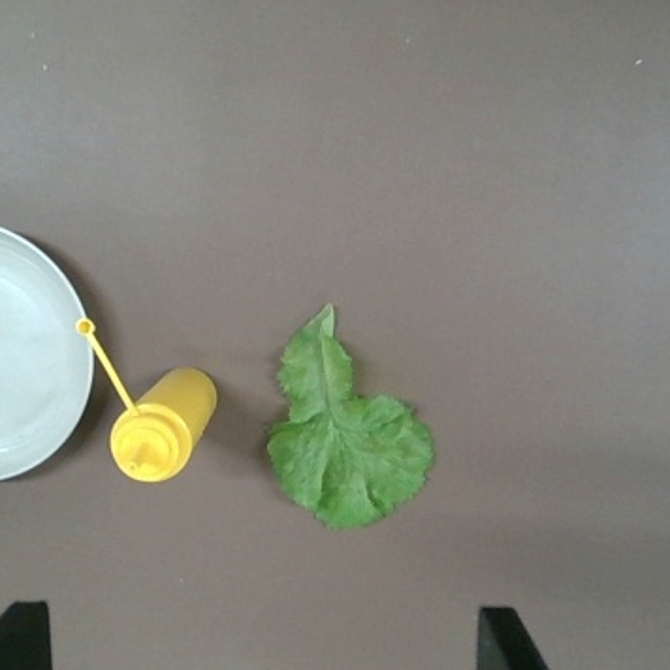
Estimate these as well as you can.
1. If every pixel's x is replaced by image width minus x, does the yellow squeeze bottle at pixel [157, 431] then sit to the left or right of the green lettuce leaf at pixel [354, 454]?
Right
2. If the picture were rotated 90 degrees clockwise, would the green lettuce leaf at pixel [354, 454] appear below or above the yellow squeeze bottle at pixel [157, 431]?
Below
